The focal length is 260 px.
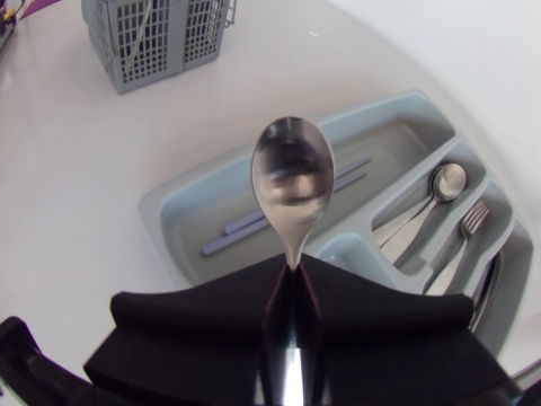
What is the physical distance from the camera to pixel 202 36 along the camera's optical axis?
0.814 feet

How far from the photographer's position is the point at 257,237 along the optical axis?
0.196 meters

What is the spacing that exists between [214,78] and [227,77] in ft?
0.052

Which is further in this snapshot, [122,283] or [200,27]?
[200,27]

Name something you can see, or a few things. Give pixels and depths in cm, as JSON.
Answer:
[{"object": "metal spoon", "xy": [293, 179], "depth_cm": 8.2}, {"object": "organizer", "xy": [156, 220], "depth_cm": 15.2}]

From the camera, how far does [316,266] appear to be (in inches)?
3.05

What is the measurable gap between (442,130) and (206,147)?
0.944 ft

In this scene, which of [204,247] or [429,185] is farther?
[429,185]

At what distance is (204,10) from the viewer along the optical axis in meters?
0.214

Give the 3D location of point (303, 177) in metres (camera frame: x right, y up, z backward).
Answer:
(0.011, 0.008, -0.082)

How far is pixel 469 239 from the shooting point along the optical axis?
0.238 meters

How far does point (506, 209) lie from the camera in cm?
22.2

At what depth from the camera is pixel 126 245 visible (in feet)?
0.561

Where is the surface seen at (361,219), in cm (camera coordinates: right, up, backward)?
(6.2, -1.2, -16.9)

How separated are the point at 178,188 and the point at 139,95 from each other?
6.31 inches

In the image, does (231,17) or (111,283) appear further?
(231,17)

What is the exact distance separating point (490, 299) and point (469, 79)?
50.4 cm

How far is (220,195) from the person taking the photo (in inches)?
7.69
